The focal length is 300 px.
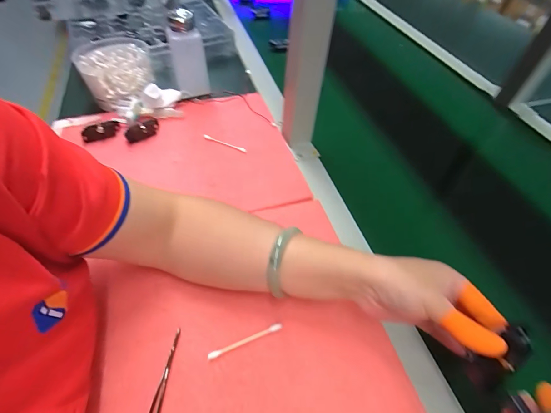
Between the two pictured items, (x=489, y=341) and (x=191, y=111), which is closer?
(x=489, y=341)

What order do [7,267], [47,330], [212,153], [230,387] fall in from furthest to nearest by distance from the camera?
[212,153], [230,387], [47,330], [7,267]

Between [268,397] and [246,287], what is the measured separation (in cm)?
9.6

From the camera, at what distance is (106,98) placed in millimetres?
497

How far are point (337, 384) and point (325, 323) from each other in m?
0.053

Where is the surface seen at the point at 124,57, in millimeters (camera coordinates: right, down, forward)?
(-260, -256, 516)

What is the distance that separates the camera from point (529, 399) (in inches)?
8.48

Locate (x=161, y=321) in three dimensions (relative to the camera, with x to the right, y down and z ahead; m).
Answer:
(-0.111, 0.112, 0.292)

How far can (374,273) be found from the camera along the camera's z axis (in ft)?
0.816

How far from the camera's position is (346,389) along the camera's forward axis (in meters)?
0.264

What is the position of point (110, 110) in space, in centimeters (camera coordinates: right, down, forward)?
(-28.0, -16.3, 50.7)

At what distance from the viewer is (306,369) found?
0.894 feet

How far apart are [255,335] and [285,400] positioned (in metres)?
0.060

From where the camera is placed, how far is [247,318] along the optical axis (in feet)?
0.979

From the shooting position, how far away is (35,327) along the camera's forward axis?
193 millimetres

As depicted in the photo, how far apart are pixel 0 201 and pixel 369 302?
268 mm

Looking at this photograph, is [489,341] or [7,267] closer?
[7,267]

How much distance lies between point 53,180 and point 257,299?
0.671 ft

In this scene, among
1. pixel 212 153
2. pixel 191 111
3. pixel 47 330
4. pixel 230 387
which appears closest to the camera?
pixel 47 330

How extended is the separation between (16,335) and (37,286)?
29mm

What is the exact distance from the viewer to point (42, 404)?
191 millimetres

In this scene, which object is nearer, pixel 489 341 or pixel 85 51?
pixel 489 341

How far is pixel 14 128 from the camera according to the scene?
7.65 inches
